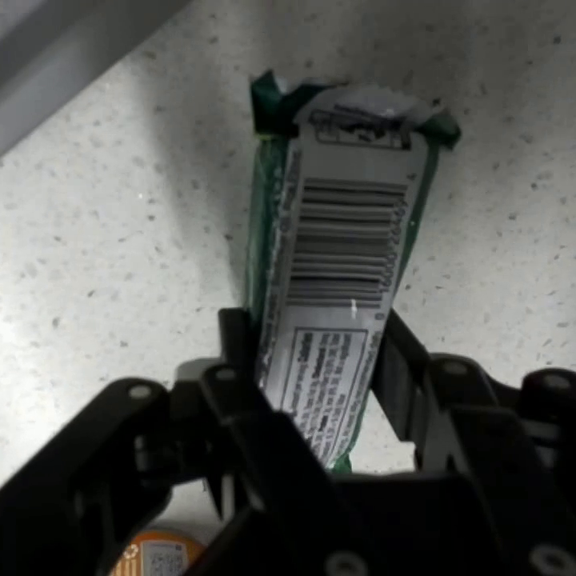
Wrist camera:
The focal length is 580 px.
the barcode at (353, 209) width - 25 millimetres
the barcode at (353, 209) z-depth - 132 millimetres
